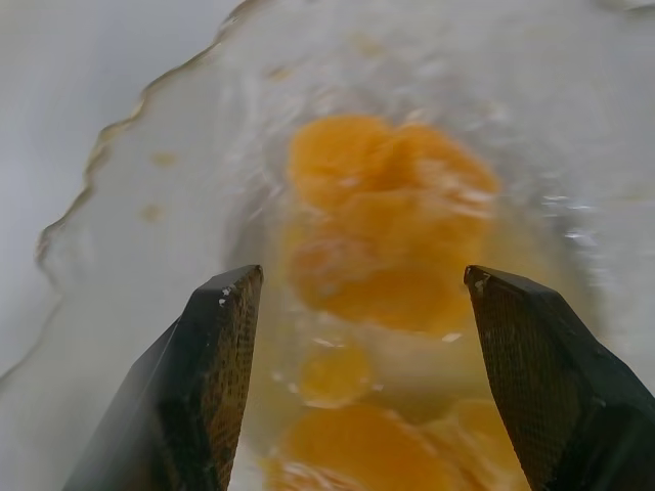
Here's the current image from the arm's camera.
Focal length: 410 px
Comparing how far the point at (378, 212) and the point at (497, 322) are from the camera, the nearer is the point at (497, 322).
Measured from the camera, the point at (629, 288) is 131 mm away.
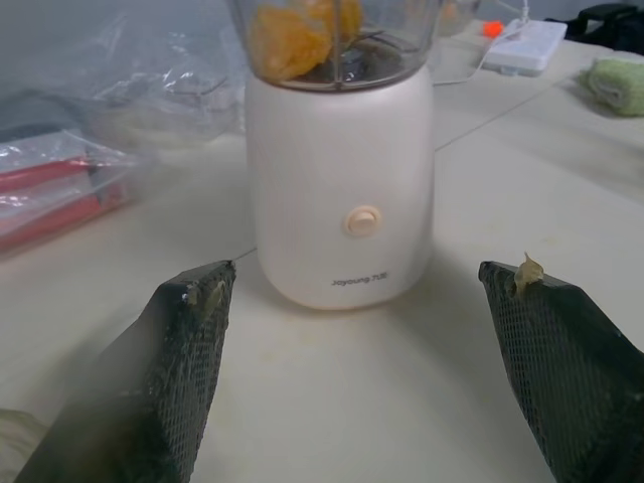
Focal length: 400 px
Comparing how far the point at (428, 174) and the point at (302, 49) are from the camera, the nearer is the point at (302, 49).
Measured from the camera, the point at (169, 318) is 65 mm away.
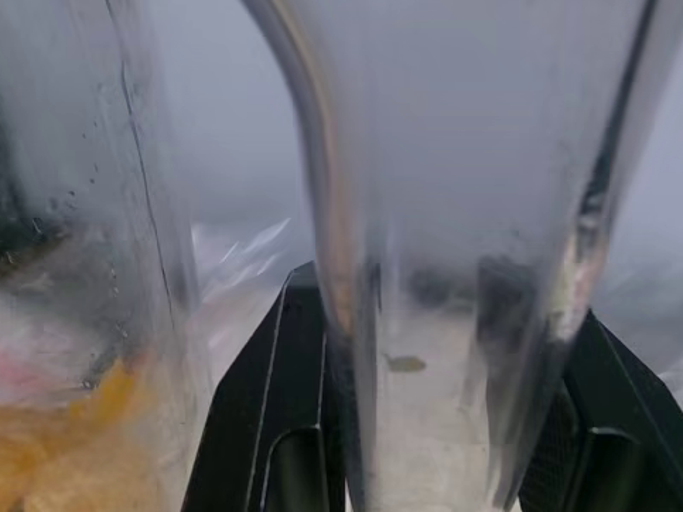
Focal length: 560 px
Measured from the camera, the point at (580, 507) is 66 mm away.
